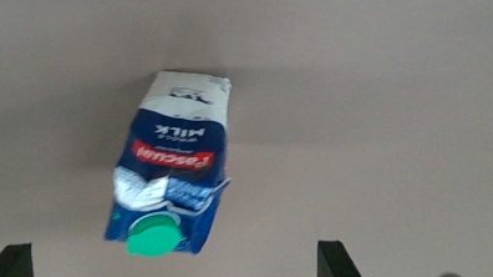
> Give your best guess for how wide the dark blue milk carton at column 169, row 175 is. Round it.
0.07 metres
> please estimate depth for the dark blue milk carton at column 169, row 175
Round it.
0.30 metres
